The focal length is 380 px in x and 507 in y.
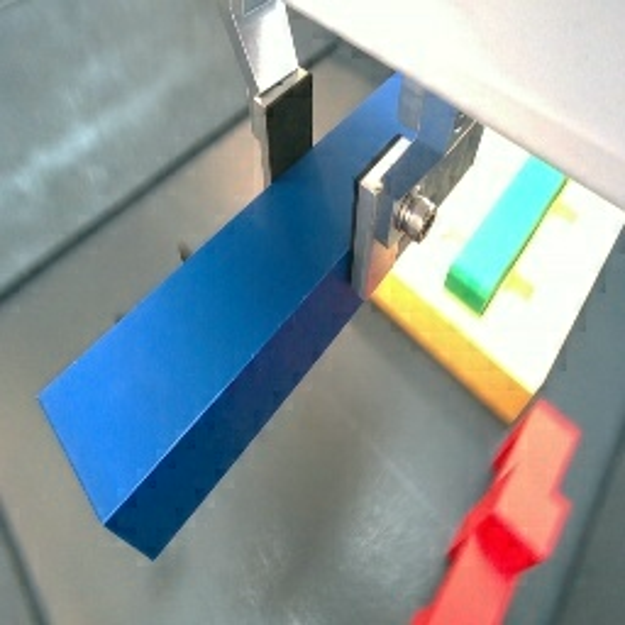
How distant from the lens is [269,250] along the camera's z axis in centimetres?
12.0

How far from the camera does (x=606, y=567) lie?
28.6 cm

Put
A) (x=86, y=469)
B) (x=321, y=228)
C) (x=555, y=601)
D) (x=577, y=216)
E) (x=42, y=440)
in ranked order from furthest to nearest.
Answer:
(x=577, y=216)
(x=42, y=440)
(x=555, y=601)
(x=321, y=228)
(x=86, y=469)

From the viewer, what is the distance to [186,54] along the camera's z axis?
52.2 centimetres

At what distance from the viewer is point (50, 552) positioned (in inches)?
12.08

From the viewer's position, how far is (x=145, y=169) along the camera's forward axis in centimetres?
49.4

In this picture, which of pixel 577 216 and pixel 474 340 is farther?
pixel 577 216

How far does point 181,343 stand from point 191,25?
1.760 feet

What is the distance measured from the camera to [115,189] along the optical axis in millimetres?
477

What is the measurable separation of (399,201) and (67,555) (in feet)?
1.12

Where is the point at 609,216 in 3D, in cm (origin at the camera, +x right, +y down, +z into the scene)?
(30.9, -7.3, 38.4)

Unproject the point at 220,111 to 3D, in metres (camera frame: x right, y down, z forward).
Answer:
(-0.122, -0.217, 0.546)

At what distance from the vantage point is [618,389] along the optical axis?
1.178ft

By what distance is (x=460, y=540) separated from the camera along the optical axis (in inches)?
10.91

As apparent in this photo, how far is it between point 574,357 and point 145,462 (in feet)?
1.37

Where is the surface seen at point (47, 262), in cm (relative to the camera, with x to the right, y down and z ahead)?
(-30.4, -4.4, 44.5)

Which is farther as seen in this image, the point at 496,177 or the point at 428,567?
the point at 496,177

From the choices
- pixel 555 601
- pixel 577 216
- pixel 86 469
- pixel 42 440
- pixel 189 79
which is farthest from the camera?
pixel 189 79

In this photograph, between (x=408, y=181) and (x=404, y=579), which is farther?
(x=404, y=579)

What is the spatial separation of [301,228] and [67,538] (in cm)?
31.5

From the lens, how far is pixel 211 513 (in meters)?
0.32

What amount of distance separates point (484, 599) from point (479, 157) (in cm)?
34.1

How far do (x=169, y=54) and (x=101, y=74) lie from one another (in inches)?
3.56
